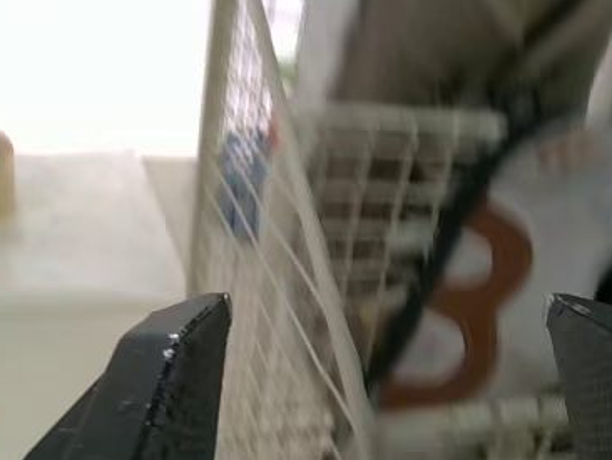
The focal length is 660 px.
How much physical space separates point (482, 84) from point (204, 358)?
124mm

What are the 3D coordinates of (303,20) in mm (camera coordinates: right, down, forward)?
(0, -61, 194)

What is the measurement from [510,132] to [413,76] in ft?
0.095

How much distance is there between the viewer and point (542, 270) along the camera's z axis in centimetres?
14.9

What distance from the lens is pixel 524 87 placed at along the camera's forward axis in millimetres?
185

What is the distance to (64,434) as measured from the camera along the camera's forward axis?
0.217ft

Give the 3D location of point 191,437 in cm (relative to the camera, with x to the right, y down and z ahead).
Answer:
(-1.3, 2.4, 7.7)

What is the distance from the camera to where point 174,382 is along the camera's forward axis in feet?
0.238

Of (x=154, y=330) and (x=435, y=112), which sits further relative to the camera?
(x=435, y=112)

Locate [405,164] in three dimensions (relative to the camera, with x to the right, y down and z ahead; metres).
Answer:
(0.028, -0.018, 0.182)

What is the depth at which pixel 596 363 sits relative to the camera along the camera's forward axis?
0.084 m

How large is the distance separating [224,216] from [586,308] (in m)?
0.149

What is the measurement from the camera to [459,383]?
16.1cm

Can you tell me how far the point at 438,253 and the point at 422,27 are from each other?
0.184 ft

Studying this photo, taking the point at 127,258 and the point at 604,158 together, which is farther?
the point at 127,258

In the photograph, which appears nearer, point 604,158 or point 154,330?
point 154,330

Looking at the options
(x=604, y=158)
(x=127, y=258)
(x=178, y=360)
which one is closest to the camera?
(x=178, y=360)

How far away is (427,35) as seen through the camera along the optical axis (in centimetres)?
16.4

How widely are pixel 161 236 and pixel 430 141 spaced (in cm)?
34.1

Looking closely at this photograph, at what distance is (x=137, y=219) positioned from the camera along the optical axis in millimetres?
505

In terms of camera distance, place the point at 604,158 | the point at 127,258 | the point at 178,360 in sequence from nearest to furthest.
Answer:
the point at 178,360 < the point at 604,158 < the point at 127,258

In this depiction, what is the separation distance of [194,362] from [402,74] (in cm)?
11.2

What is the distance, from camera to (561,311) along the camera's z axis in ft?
0.326
